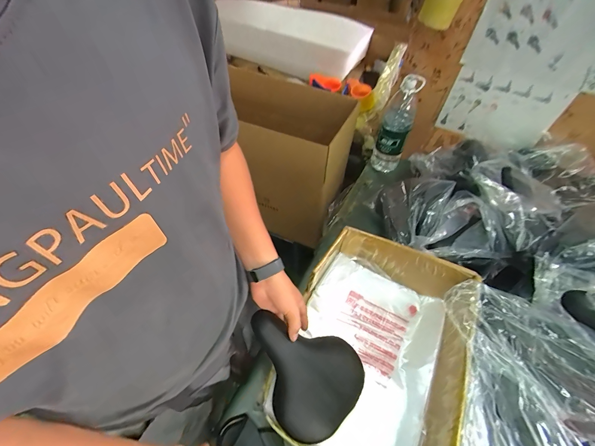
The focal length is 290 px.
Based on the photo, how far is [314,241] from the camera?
3.673 ft

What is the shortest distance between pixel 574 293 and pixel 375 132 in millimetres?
803

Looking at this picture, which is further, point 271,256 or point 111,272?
point 271,256

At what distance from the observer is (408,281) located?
71.3 cm

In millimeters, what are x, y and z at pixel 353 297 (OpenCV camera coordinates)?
(142, 188, 727)

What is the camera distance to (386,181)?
101.6cm

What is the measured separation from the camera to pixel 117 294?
232 millimetres

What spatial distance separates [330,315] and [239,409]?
28.6cm

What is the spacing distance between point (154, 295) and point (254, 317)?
11.74 inches

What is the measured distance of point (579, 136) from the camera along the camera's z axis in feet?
2.435

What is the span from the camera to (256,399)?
63.7 cm

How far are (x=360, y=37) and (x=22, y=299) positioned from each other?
1434 millimetres

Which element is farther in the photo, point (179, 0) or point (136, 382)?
point (136, 382)

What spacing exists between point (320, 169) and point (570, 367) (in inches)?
28.38

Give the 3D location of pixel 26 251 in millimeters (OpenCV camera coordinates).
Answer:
(-154, 16, 164)

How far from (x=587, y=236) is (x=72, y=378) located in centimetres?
79.9

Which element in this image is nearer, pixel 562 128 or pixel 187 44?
pixel 187 44

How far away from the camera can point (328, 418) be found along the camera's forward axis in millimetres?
502

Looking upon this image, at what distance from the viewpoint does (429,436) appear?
502 millimetres

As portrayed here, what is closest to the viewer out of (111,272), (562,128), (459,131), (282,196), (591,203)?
(111,272)

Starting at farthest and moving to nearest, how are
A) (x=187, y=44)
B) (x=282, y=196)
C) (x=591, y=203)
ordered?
1. (x=282, y=196)
2. (x=591, y=203)
3. (x=187, y=44)

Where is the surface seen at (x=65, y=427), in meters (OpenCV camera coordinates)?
(-0.289, 0.255, 0.357)

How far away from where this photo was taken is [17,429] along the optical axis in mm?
319
